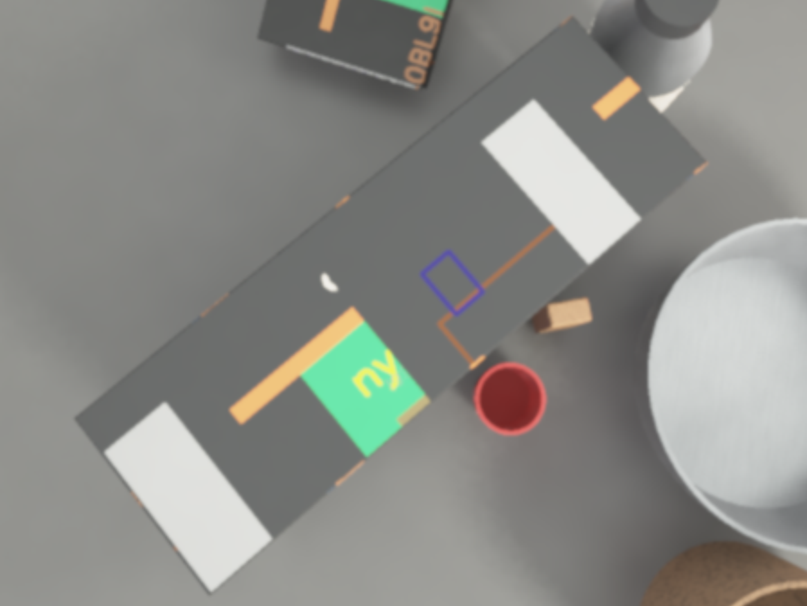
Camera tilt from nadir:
5°
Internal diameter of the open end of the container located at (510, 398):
3cm
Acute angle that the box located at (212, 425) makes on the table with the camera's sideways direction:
40°
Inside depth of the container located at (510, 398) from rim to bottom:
4cm
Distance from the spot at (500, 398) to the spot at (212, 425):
16cm
